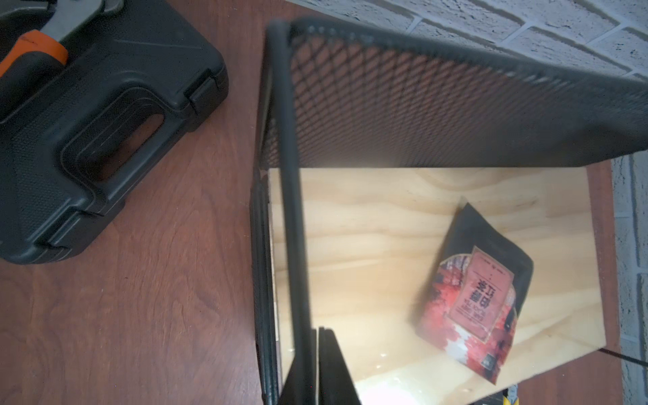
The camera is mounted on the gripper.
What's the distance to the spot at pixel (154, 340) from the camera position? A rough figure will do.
25 cm.
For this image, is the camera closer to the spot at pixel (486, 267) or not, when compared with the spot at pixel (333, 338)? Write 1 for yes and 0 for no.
0
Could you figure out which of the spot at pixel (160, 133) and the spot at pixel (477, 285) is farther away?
The spot at pixel (160, 133).
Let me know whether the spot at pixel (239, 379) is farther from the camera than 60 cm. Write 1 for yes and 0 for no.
0
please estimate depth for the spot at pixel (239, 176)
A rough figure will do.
28 cm.
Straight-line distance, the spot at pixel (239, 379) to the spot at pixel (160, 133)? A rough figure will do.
27 cm.
